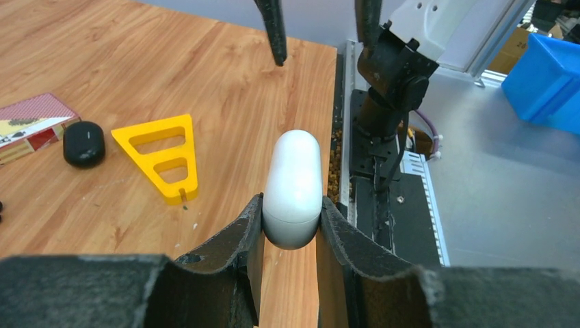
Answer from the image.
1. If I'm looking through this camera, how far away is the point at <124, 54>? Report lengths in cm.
48.5
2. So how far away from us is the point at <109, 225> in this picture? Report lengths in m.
0.291
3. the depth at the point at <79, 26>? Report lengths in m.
0.516
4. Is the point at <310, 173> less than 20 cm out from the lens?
Yes
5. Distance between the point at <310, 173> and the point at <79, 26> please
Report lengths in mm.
607
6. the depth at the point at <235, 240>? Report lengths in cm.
9.0
